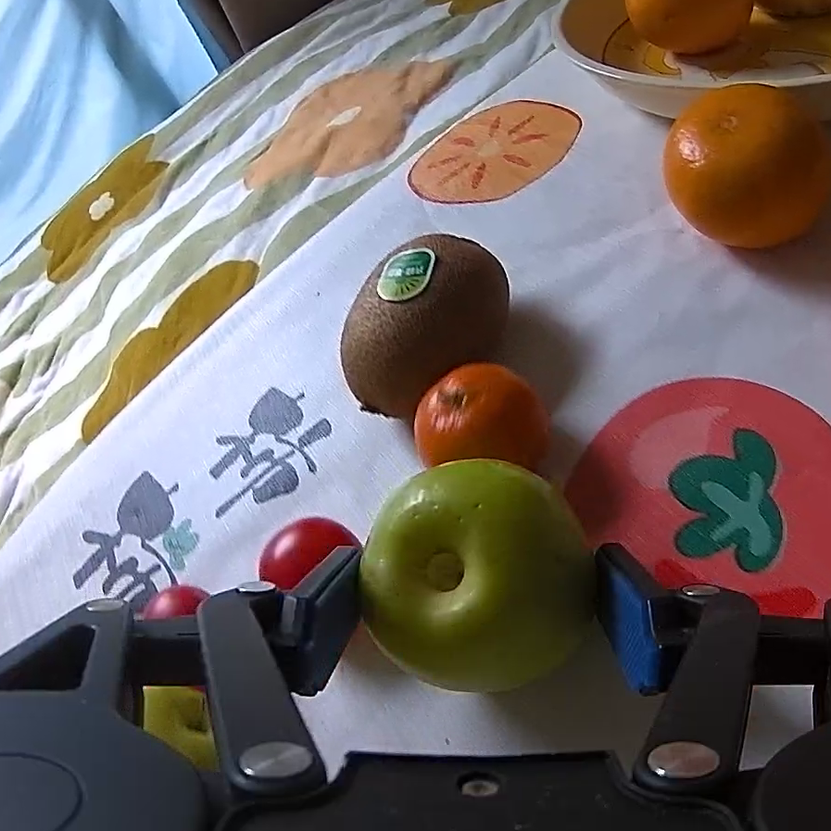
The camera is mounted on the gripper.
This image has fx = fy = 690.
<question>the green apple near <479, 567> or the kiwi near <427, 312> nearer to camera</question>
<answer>The green apple.</answer>
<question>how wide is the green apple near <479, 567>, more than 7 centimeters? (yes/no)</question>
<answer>No.</answer>
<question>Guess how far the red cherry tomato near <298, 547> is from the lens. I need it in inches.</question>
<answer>About 7.0 inches.</answer>
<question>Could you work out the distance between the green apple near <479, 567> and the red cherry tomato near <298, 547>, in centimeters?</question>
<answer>About 7.1 centimeters.</answer>
